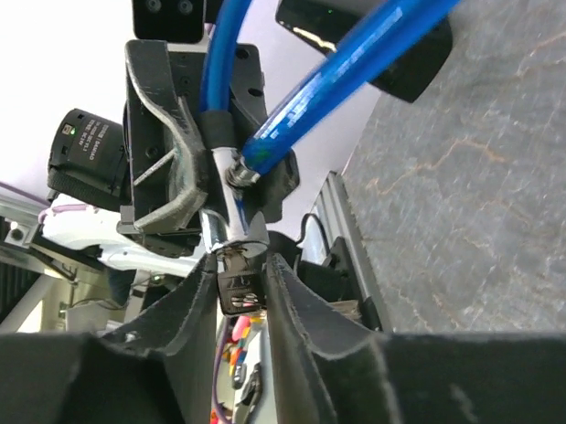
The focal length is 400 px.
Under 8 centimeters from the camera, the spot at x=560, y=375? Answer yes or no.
Yes.
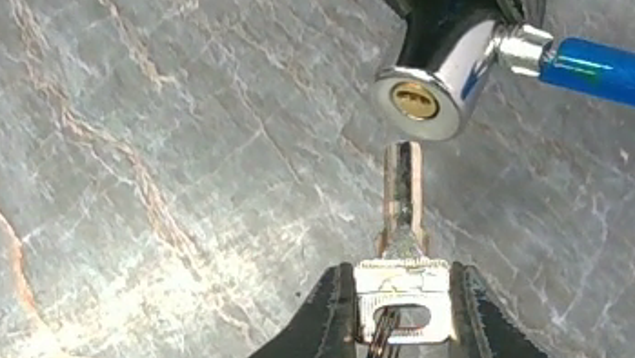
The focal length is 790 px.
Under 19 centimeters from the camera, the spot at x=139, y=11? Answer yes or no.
No.
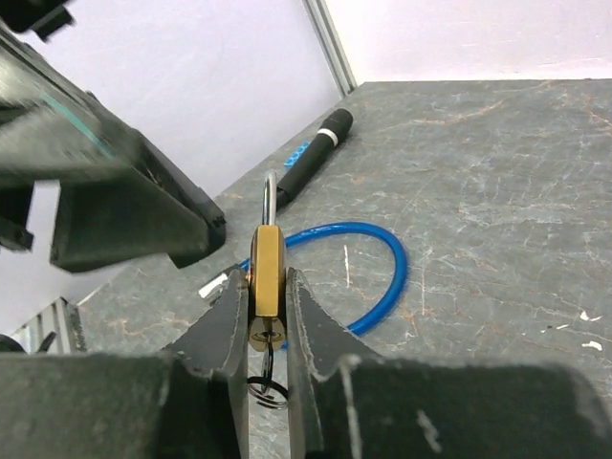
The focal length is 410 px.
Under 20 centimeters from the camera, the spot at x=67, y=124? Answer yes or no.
Yes.
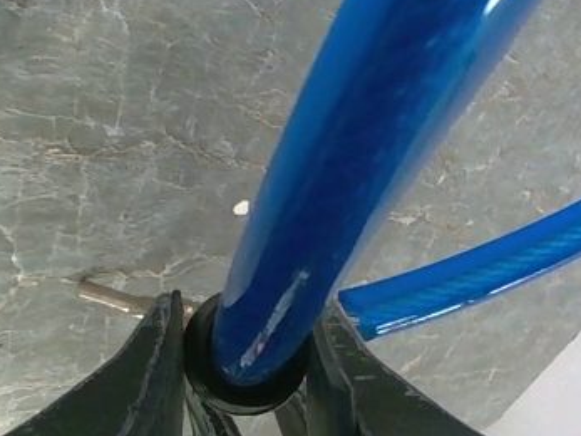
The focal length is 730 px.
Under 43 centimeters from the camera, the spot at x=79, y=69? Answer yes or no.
Yes.
